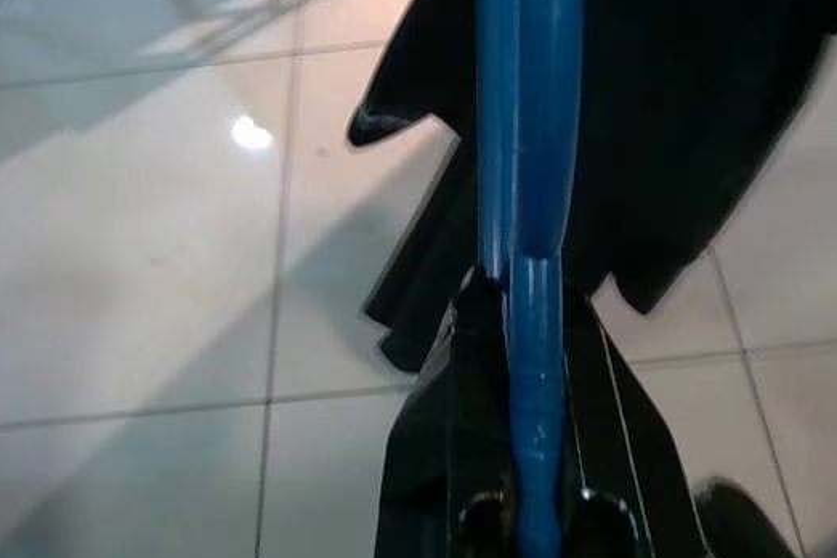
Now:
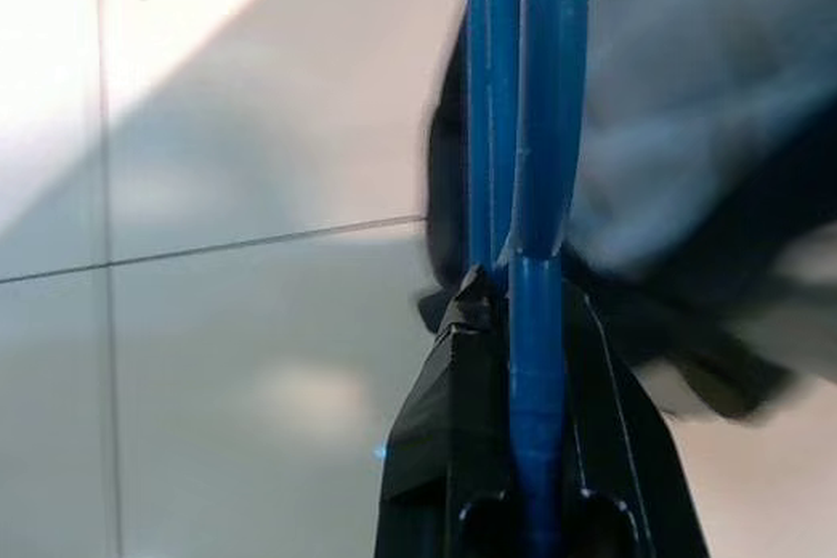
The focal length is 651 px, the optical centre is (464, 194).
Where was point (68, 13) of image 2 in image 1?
[262, 169]
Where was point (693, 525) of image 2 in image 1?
on the gripper
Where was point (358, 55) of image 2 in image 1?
hidden
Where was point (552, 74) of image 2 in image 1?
on the gripper
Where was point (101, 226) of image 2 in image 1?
[266, 363]
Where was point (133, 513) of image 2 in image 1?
out of view
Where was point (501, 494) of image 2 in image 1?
on the gripper
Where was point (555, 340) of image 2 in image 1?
on the gripper
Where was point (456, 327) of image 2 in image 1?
on the gripper
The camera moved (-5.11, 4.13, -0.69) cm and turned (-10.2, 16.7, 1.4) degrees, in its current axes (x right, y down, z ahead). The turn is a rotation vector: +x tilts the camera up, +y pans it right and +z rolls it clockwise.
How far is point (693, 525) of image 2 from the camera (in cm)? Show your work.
In image 1: it moves with the camera, so can't triangulate
Estimated depth ≈ 6.2 cm
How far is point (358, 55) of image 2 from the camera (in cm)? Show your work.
In image 1: hidden, so can't triangulate
Estimated depth ≈ 80.1 cm
